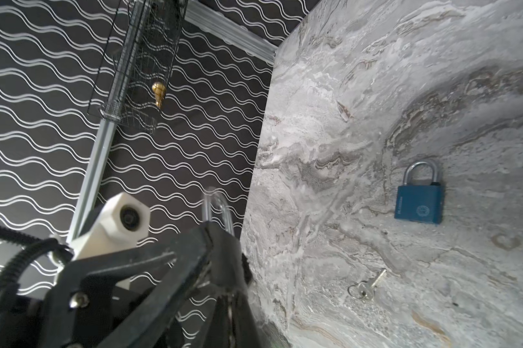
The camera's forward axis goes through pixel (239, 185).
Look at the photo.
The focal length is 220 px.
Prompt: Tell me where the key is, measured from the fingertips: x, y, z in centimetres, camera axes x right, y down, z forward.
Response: [15.9, 6.3, 16.0]

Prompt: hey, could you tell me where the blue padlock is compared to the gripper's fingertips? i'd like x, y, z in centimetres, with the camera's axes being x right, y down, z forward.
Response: [18.8, -3.6, 12.0]

